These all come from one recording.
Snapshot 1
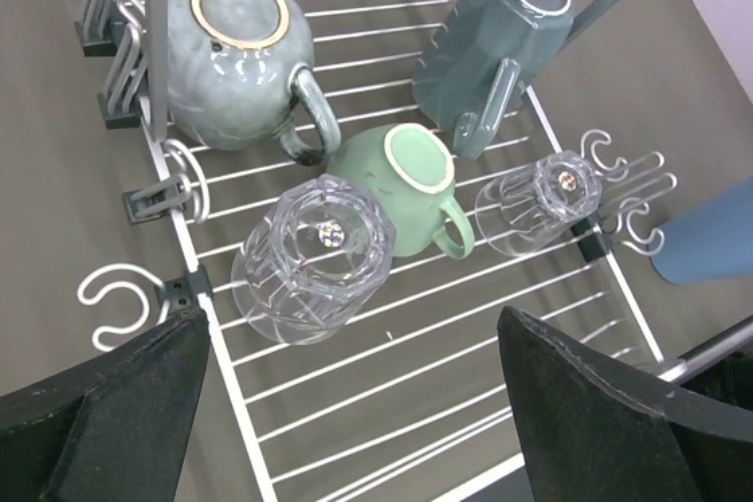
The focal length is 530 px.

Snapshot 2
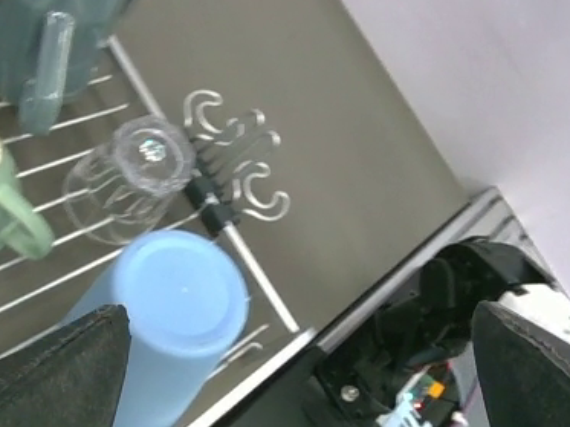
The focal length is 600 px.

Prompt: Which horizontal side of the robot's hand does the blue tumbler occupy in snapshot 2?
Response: left

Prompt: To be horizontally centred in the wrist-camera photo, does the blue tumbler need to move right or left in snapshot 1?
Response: left

